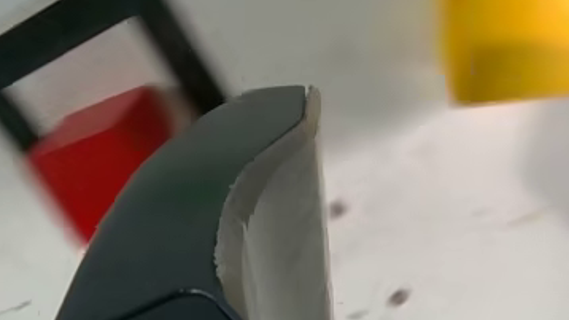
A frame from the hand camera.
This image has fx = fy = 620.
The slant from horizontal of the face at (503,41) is 3°.
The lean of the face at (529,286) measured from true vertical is 90°.
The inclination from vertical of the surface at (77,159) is 89°.
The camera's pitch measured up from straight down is 28°.
